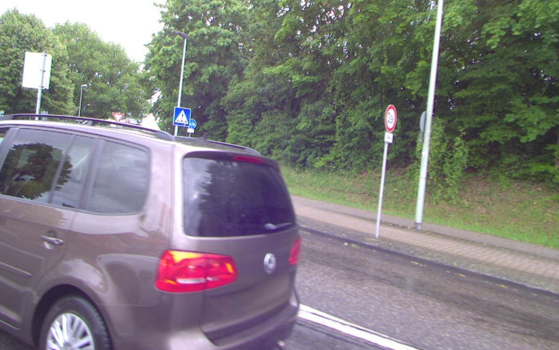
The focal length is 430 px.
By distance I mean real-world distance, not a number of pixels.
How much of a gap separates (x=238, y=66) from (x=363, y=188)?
13.2m

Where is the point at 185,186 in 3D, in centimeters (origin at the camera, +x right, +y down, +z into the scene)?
(-52, 6, 231)

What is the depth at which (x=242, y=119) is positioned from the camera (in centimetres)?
2670

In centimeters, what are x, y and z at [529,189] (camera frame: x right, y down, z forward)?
(866, 46, 1557)

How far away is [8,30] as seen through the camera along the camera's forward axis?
46.5m

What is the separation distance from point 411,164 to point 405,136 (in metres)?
1.33

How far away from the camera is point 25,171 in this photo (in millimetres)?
3184

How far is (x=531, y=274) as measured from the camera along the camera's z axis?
838 cm

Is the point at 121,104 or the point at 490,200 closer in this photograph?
the point at 490,200

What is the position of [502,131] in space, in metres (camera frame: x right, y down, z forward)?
(7.63, -1.46, 15.22)

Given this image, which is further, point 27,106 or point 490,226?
point 27,106

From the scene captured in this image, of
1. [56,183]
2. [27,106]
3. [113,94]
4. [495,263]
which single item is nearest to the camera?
[56,183]

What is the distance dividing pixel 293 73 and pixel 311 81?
1.01m

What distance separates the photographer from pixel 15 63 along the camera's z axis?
45.8 metres

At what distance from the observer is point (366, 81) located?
19.5 metres

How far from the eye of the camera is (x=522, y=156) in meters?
16.9

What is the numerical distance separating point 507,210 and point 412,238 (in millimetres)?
6100

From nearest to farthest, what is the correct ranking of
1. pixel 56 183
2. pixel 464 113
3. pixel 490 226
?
pixel 56 183 < pixel 490 226 < pixel 464 113

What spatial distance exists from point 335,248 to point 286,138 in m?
14.1

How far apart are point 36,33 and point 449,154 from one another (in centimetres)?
5052

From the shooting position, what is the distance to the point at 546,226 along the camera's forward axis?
45.9ft

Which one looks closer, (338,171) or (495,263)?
(495,263)

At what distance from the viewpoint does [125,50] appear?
73.7 metres
